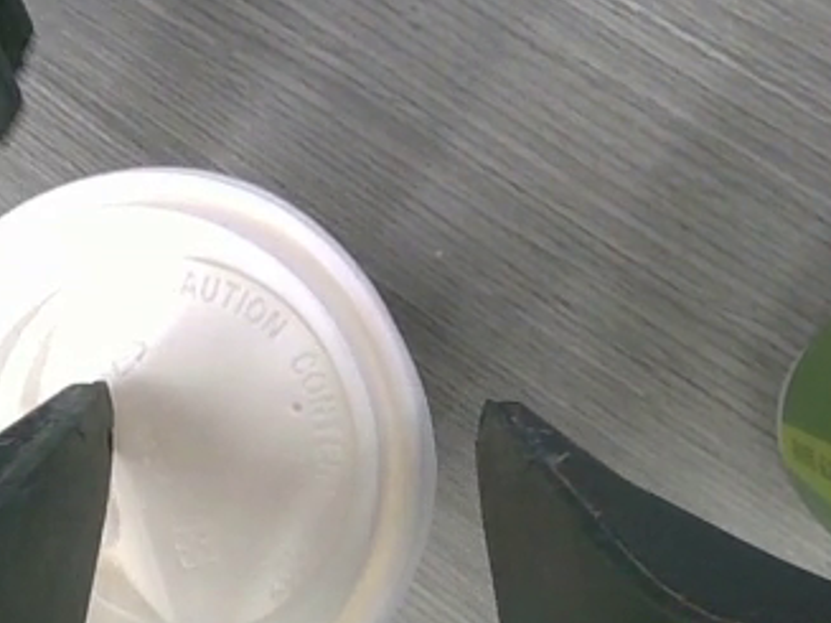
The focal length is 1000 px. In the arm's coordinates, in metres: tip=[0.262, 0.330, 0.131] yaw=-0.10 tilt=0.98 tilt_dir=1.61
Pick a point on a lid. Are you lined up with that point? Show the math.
Lid: pixel (273, 446)
Going straight down, the gripper lands at: (290, 424)
Offset right in the picture ≈ -0.002 m
Offset up in the picture ≈ -0.003 m
Picture right, in the arm's axes = (cos(yaw), sin(yaw)) = (cos(-0.10), sin(-0.10)) = (0.995, -0.100)
Picture up, in the arm's axes = (-sin(yaw), cos(yaw)) = (0.100, 0.995)
Move = offset right * picture right + offset up * picture up = -0.002 * (0.995, -0.100) + (-0.003) * (0.100, 0.995) = (-0.002, -0.003) m
Target = tip + move = (0.262, 0.330) + (-0.002, -0.003) = (0.260, 0.327) m
Length of the move = sqrt((-0.002)^2 + (-0.003)^2) = 0.004 m
Lined up (within 0.02 m)? 0.004 < 0.02, so yes
